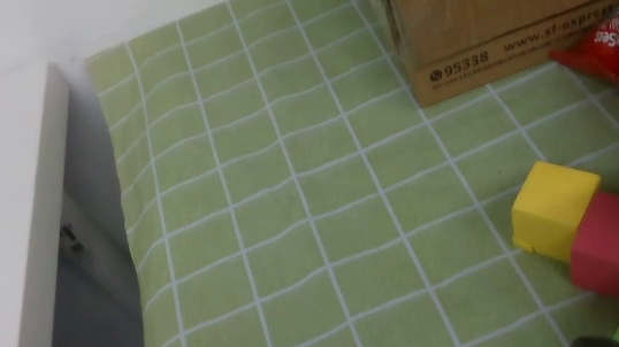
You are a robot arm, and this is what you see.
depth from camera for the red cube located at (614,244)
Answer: About 338 millimetres.
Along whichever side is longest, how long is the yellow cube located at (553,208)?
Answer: About 50 millimetres.
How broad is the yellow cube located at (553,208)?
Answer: About 35 millimetres.
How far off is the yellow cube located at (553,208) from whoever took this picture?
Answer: About 361 millimetres.
